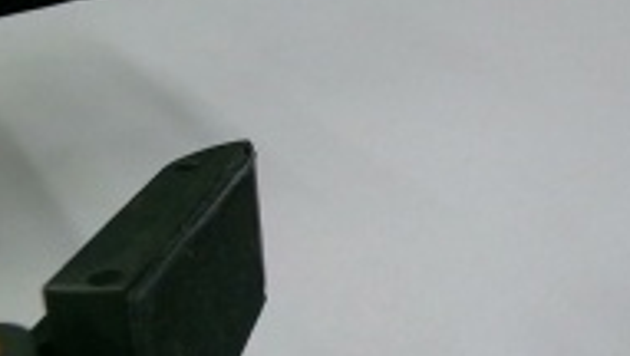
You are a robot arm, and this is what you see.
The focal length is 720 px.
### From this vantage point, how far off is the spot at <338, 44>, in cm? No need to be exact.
Depth: 42 cm.

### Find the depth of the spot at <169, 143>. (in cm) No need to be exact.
That's 35 cm.

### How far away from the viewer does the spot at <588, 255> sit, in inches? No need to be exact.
Maybe 10 in.

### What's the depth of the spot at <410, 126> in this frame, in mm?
About 339 mm from the camera.

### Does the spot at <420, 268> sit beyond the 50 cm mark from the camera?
Nope.

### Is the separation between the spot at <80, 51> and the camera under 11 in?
Nope.

